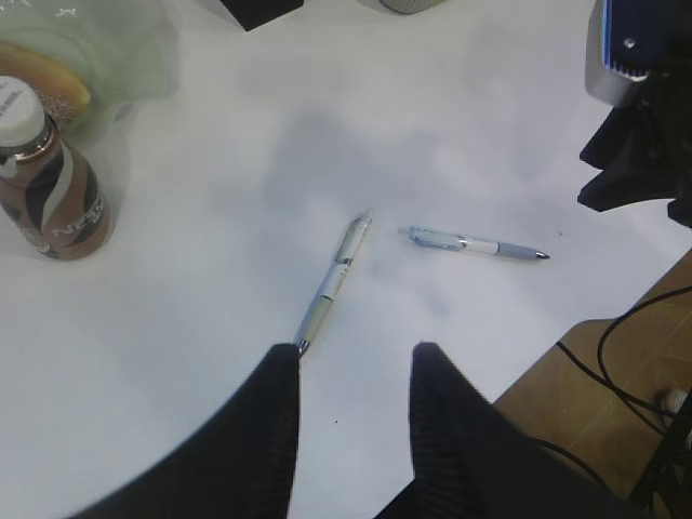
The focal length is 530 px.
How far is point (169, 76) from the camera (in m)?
0.476
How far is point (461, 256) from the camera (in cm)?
48.7
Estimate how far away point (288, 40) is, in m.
0.523
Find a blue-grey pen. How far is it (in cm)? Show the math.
Position in the image: (422, 237)
Edges: (401, 233), (545, 259)
Span in the image = √((545 − 401)² + (259 − 233)²) = 146 px
True span ≈ 14.2 cm
Distance from the camera = focal length × true span / span in the image = 530 × 14.2 / 146 = 51.5 cm
